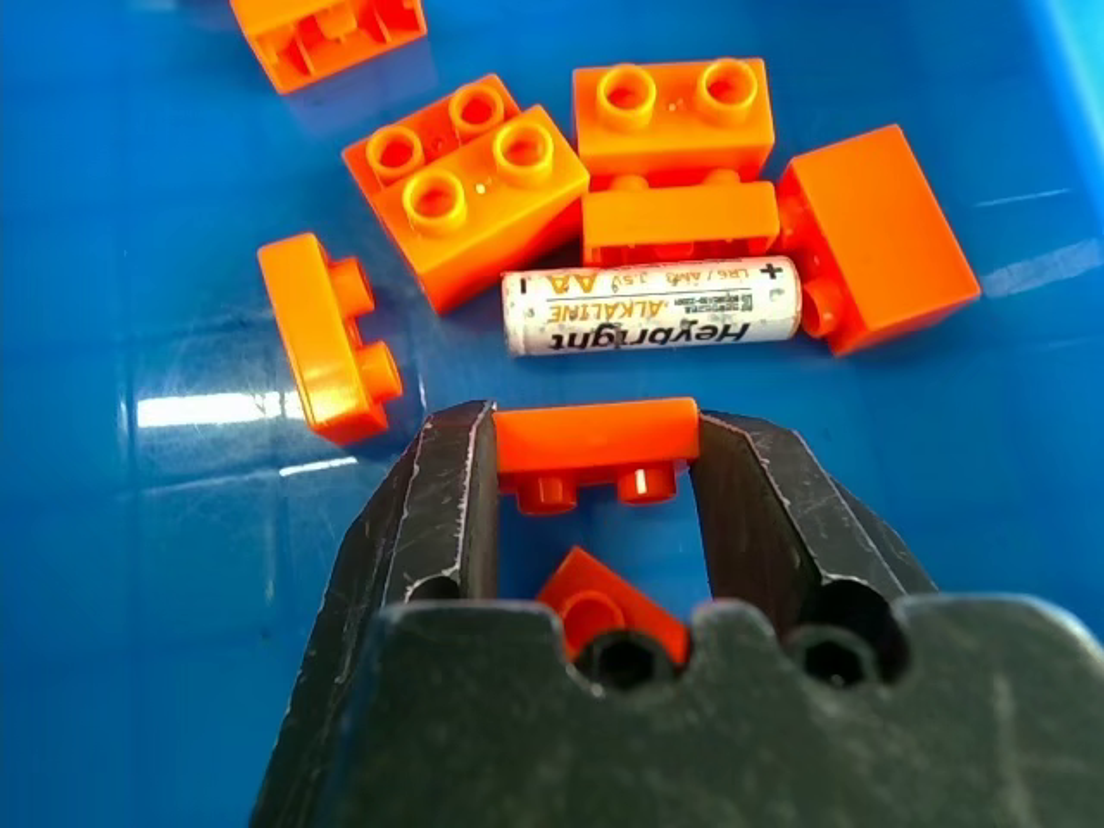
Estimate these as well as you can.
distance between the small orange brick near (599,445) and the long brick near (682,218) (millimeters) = 37
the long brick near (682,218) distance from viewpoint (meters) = 0.10
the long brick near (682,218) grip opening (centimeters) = 1
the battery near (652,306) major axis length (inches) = 2
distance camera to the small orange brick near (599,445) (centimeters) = 10
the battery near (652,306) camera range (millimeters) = 103
